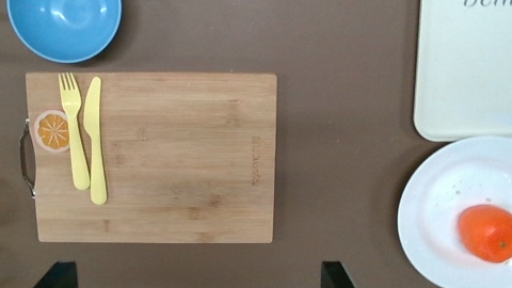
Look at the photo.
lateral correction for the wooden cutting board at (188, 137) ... left: 4.1 cm
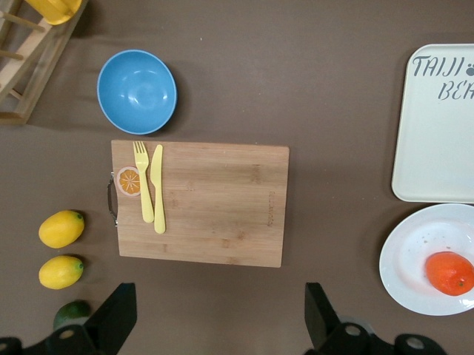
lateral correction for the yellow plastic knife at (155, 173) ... left: 14.6 cm
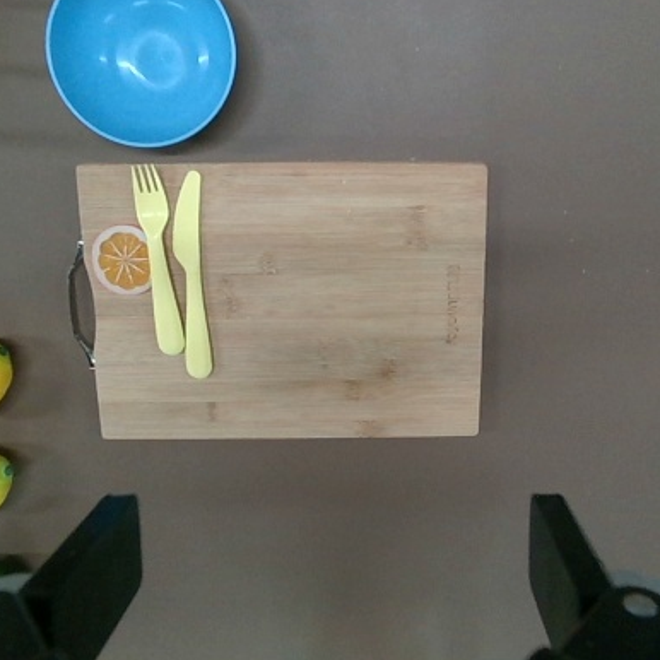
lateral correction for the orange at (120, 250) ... left: 19.9 cm
